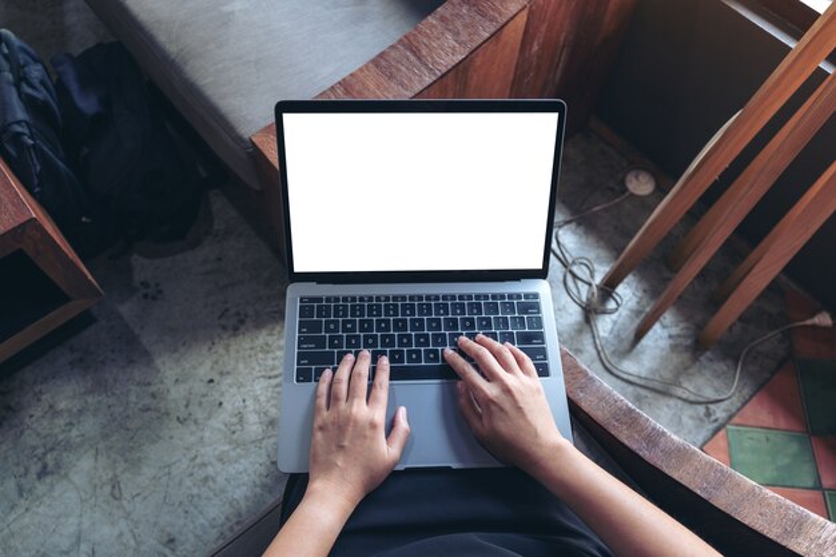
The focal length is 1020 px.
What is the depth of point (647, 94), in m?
1.660
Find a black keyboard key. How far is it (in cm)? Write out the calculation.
Location: (422, 373)
Opposite edges: (390, 373), (454, 372)
Span in pixels = sqrt((454 - 390)**2 + (373 - 372)**2) = 64 px
Actual span ~ 7.0 cm
Depth = focal length * actual span / span in pixels = 1020 * 7.0 / 64 = 111.6 cm
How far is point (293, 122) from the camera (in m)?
1.064
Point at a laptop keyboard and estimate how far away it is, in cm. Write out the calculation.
Location: (414, 330)
Opposite edges: (297, 335), (540, 325)
Span in pixels = sqrt((540 - 297)**2 + (335 - 325)**2) = 243 px
Actual span ~ 27.3 cm
Depth = focal length * actual span / span in pixels = 1020 * 27.3 / 243 = 114.6 cm
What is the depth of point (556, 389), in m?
1.102
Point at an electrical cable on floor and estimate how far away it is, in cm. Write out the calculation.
Location: (613, 302)
Opposite edges: (554, 227), (733, 393)
Span in pixels = sqrt((733 - 554)**2 + (393 - 227)**2) = 244 px
Actual span ~ 39.3 cm
Depth = focal length * actual span / span in pixels = 1020 * 39.3 / 244 = 164.3 cm
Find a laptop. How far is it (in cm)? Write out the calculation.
Location: (417, 253)
Opposite edges: (398, 466), (438, 100)
Span in pixels = sqrt((438 - 398)**2 + (466 - 100)**2) = 368 px
Actual span ~ 40.9 cm
Depth = focal length * actual span / span in pixels = 1020 * 40.9 / 368 = 113.4 cm
